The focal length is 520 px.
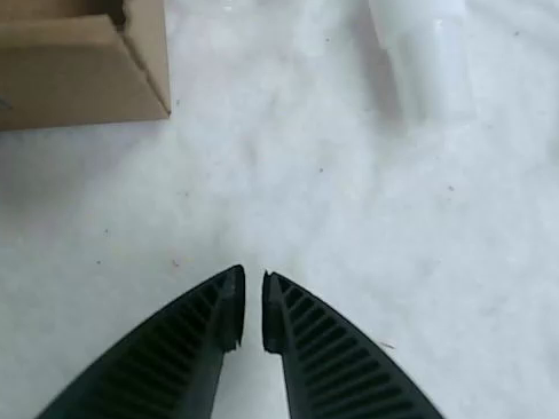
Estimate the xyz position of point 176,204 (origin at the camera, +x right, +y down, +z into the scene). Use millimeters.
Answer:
(-29, -1, 145)

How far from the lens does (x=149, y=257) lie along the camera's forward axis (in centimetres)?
14.4

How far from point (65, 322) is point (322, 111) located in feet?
0.30

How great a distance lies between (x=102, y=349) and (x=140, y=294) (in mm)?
18

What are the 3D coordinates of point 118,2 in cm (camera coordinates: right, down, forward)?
(-4.5, -5.7, 14.6)

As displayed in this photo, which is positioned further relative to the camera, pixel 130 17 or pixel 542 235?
pixel 542 235

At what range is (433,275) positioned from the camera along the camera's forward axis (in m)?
0.15

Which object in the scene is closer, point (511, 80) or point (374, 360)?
point (374, 360)

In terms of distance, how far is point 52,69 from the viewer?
0.339 feet

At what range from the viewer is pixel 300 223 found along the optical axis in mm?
146

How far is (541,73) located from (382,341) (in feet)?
0.29

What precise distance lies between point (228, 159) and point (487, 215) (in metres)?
0.07

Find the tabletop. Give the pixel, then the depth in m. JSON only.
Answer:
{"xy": [475, 240], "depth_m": 0.147}

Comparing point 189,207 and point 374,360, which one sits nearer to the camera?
point 374,360

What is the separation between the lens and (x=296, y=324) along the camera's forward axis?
11.2 centimetres

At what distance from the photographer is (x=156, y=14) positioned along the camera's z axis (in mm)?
126

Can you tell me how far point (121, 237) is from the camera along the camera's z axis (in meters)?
0.14

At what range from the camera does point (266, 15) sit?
15.0 cm
